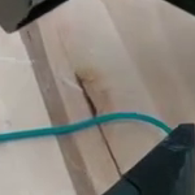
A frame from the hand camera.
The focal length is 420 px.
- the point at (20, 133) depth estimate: 18.3 centimetres
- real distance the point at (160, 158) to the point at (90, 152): 9.6 centimetres
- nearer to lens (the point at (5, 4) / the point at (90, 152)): the point at (5, 4)
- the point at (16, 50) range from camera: 20.9 centimetres
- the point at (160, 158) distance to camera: 8.4 centimetres
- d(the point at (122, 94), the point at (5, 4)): 7.6 centimetres
